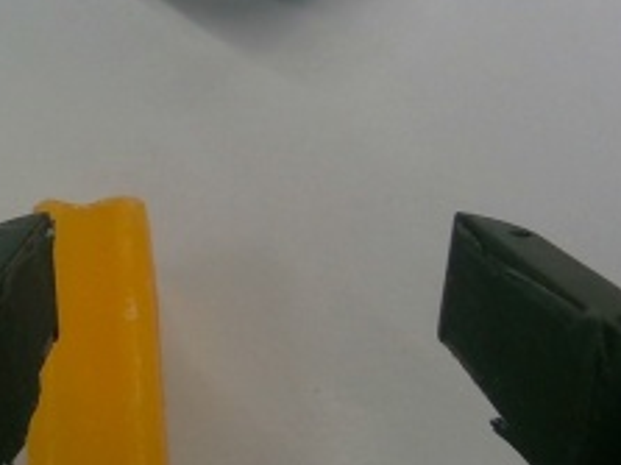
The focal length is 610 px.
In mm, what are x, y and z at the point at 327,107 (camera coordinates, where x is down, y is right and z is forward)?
(-50, 6, 247)

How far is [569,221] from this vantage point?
24.4 cm

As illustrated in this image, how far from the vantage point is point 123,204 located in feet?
0.48

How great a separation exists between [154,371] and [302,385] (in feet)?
0.25

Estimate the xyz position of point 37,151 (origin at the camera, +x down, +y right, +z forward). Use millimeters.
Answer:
(-31, -104, 217)

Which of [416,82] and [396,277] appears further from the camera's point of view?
[416,82]

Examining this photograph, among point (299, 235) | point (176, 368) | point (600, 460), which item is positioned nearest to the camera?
point (600, 460)

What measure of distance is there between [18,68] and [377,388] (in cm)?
18.5

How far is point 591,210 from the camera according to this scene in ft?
0.81

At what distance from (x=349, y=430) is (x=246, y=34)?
16.2cm

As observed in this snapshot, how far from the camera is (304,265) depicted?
21.9 cm

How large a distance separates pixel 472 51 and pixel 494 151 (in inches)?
1.93

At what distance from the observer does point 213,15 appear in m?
0.26

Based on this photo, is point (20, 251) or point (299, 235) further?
point (299, 235)

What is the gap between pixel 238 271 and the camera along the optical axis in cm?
21.3

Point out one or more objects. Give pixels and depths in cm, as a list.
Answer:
- orange bar (104, 374): 12.9 cm

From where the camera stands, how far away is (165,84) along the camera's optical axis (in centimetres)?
23.8

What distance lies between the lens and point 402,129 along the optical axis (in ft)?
0.81
